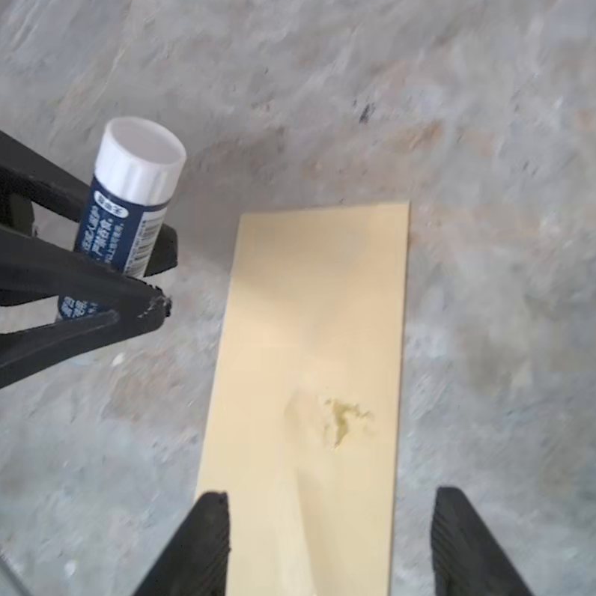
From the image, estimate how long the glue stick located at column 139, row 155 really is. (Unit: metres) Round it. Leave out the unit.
0.05
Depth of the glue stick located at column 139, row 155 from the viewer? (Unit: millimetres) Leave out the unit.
150
